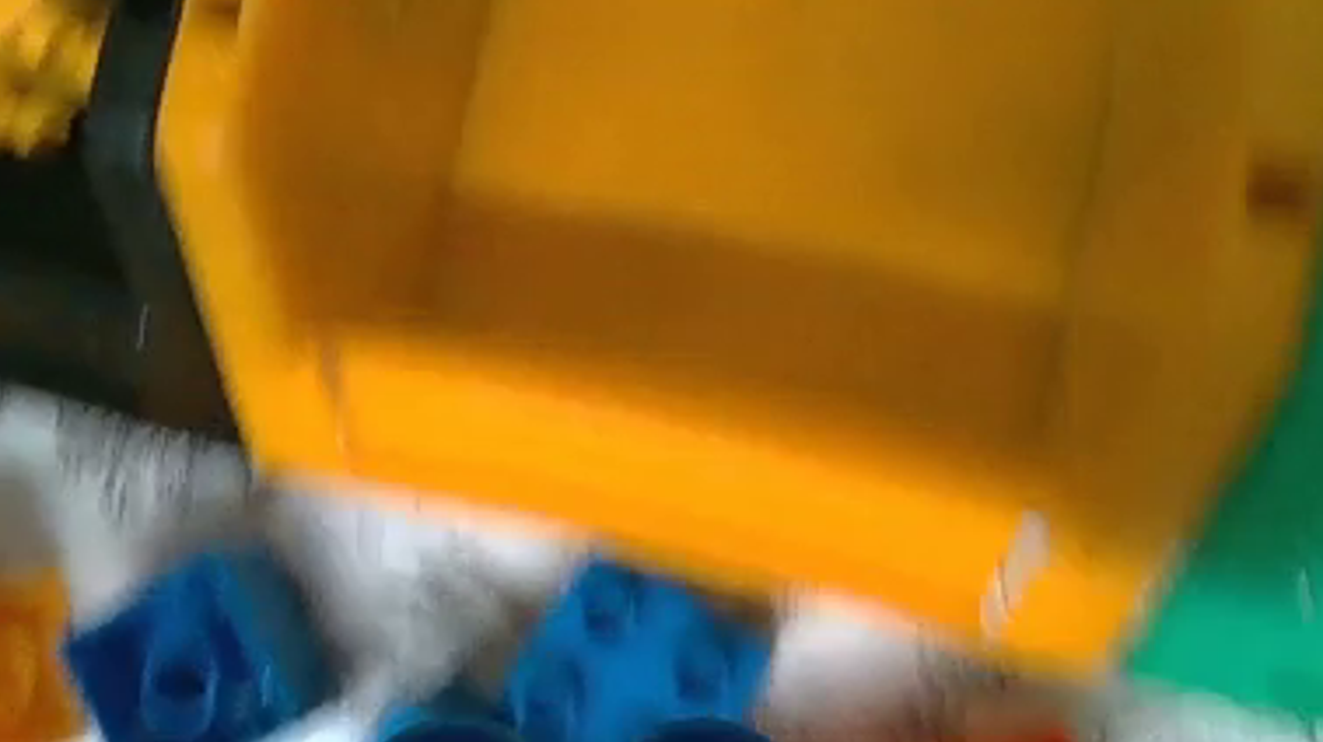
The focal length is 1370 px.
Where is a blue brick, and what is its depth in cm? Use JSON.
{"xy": [208, 663], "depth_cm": 21.0}
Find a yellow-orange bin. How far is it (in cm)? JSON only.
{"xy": [750, 120], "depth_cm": 21.7}
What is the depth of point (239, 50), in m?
0.153
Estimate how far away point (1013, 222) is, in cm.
20.8
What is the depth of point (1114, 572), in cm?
15.9
